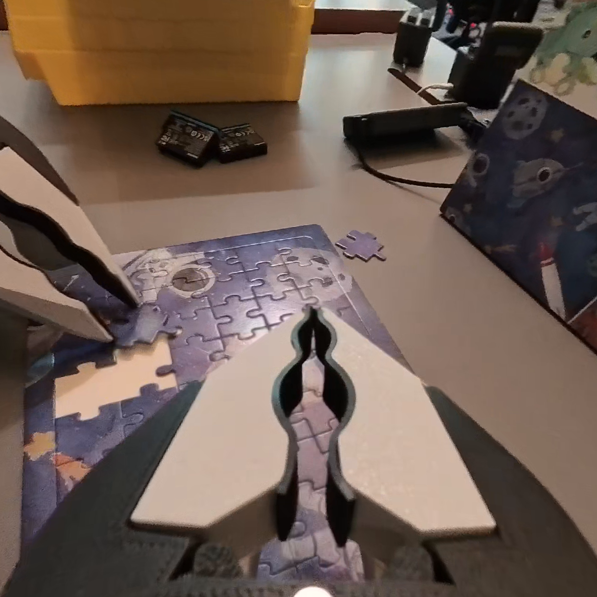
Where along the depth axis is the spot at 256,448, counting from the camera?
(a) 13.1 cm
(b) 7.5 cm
(b) 7.5 cm
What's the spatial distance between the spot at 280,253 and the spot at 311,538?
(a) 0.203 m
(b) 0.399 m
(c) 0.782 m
(a) 0.203 m
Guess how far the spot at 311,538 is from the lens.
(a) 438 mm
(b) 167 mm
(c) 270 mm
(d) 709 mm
(b) 167 mm
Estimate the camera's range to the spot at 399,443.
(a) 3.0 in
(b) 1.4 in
(a) 3.0 in
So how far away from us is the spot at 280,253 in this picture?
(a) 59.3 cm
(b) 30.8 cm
(b) 30.8 cm
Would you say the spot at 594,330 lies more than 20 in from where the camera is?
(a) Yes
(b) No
(b) No
